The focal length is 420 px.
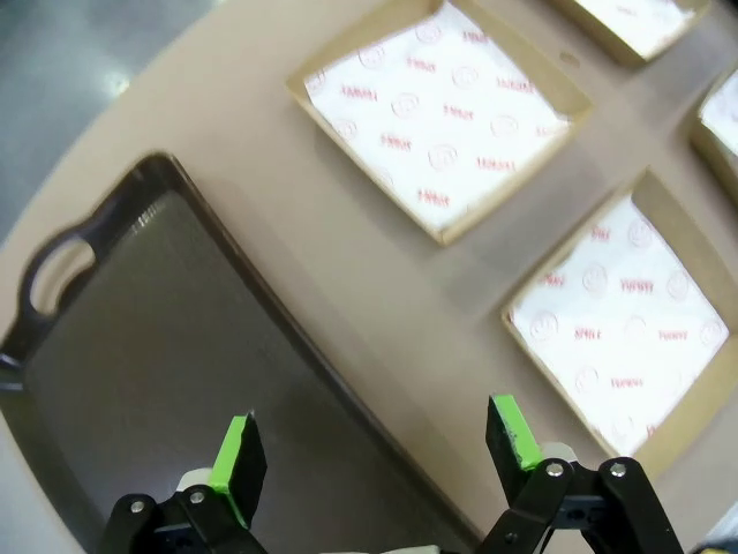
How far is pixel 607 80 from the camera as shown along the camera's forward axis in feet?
0.778

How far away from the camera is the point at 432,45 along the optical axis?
0.254 m

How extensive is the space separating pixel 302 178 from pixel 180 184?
0.281 feet

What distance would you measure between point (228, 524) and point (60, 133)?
1312 mm

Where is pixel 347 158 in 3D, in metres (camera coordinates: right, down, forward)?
(-0.013, -0.078, 0.255)

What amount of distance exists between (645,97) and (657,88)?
18 mm

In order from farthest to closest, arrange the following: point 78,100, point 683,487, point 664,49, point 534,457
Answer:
1. point 78,100
2. point 664,49
3. point 683,487
4. point 534,457

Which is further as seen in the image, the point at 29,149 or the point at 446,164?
the point at 29,149

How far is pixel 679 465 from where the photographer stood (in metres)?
0.212

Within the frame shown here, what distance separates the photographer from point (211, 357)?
0.254 metres

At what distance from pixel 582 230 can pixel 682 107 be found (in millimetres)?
151

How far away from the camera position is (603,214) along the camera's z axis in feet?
0.708

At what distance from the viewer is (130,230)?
0.886ft

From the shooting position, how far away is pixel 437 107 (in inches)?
9.85

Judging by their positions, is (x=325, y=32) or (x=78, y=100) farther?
(x=78, y=100)

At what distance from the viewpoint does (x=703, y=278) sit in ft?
0.713

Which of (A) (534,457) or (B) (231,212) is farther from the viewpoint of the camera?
(B) (231,212)

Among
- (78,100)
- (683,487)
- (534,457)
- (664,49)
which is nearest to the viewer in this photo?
(534,457)

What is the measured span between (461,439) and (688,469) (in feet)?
0.579

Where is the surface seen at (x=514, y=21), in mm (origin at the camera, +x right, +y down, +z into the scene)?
(107, -190, 249)

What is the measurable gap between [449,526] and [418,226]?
18.8 cm

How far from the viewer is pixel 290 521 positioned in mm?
240

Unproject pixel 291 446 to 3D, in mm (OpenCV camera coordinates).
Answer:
(-48, 102, 243)
